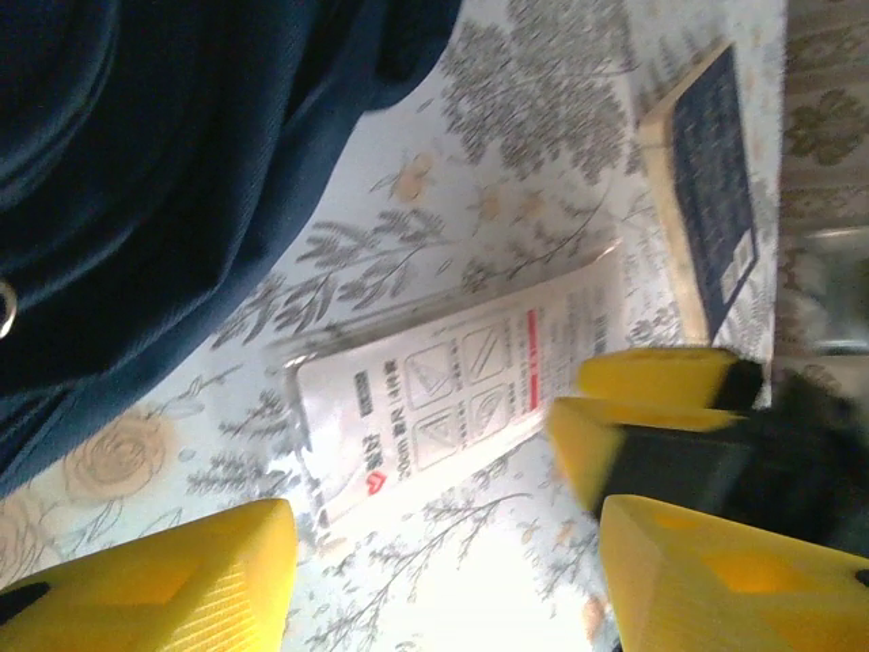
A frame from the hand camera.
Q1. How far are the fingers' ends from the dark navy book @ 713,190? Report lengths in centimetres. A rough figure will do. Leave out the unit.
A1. 36

